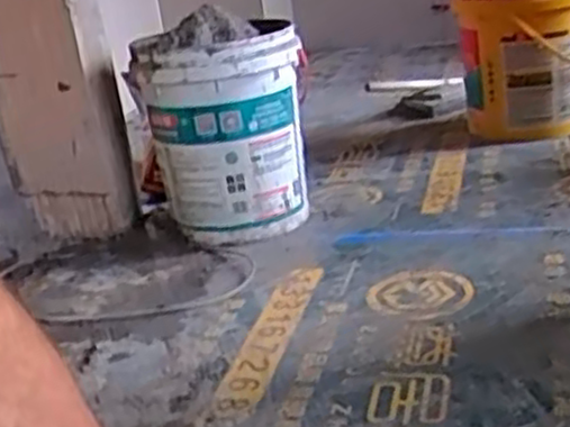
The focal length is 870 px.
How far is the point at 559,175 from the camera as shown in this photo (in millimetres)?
1659

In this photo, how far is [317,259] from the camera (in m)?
1.471

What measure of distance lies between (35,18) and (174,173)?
0.369 m

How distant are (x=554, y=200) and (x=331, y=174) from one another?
492mm

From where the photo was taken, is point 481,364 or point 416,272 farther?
point 416,272

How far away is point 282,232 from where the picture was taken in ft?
5.162

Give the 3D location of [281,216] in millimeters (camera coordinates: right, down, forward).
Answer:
(-6, 5, 1590)

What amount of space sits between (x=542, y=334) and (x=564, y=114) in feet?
2.561

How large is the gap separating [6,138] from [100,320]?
49.4 cm

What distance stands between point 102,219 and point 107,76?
279 mm

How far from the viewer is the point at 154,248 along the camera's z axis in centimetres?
162.4

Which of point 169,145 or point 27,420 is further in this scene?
point 169,145

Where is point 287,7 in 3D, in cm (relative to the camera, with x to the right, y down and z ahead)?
(0.8, -68.6, 291.8)

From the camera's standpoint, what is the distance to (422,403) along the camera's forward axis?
1.011 meters

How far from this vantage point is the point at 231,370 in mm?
1157

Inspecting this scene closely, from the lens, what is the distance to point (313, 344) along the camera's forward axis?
3.856 ft

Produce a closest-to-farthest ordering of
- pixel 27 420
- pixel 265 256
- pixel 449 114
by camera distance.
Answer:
1. pixel 27 420
2. pixel 265 256
3. pixel 449 114

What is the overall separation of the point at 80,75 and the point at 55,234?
35.1cm

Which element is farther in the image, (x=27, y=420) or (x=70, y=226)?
(x=70, y=226)

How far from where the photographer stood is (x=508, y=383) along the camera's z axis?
1.011 meters

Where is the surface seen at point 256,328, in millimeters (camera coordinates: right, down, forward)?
(-41, 168, 1260)

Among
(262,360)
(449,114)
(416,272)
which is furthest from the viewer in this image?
(449,114)

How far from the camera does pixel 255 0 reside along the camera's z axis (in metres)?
2.860
